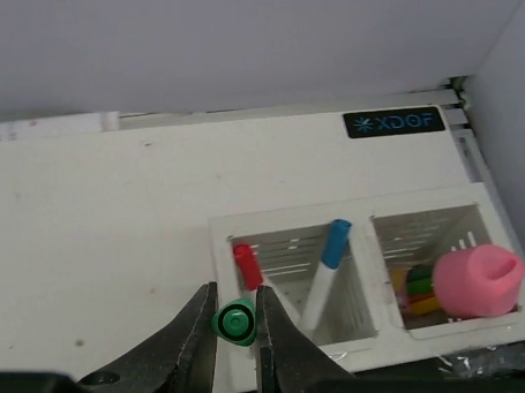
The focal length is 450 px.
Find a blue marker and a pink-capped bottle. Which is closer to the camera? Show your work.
Blue marker: pixel (337, 241), depth ≈ 27.7 cm
Pink-capped bottle: pixel (478, 280), depth ≈ 25.1 cm
Compare the depths: 25.1 < 27.7
Answer: pink-capped bottle
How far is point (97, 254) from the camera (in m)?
0.411
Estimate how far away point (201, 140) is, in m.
0.468
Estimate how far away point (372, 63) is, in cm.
49.0
